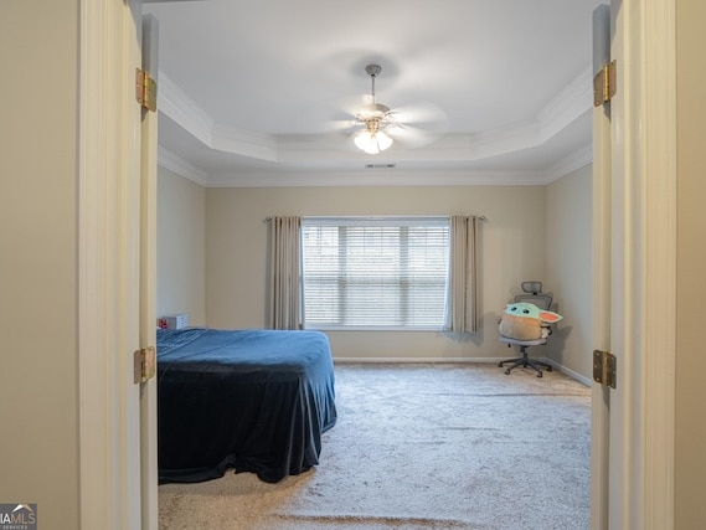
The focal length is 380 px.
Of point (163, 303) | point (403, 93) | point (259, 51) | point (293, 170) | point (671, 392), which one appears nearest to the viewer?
point (671, 392)

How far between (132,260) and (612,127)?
1.30 metres

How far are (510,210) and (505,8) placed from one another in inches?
130

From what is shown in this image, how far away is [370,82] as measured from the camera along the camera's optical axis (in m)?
3.22

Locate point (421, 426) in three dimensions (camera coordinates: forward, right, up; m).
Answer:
(3.20, 0.57, -1.35)

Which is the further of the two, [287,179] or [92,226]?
[287,179]

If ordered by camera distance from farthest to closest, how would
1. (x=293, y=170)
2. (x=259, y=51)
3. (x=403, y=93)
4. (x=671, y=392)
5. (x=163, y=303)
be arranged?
(x=293, y=170), (x=163, y=303), (x=403, y=93), (x=259, y=51), (x=671, y=392)

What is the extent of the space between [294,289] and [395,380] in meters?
1.77

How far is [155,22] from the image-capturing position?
1.11m

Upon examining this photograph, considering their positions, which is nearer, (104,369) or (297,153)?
(104,369)

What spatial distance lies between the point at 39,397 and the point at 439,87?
335 centimetres

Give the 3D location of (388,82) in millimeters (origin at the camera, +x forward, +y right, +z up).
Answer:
(3199, 302, 1525)

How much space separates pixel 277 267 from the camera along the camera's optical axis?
521cm

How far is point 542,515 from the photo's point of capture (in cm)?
201

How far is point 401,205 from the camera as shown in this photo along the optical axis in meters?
5.29

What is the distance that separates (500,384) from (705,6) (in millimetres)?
4018

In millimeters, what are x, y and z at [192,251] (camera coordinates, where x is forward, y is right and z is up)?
(5074, -2114, 181)

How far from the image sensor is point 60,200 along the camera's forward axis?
0.98 m

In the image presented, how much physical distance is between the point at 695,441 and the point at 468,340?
4486 mm

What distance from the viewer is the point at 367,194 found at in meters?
5.31

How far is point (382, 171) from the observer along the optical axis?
521 cm

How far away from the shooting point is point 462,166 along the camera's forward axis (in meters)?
4.98

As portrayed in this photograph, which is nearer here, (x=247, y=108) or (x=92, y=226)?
(x=92, y=226)
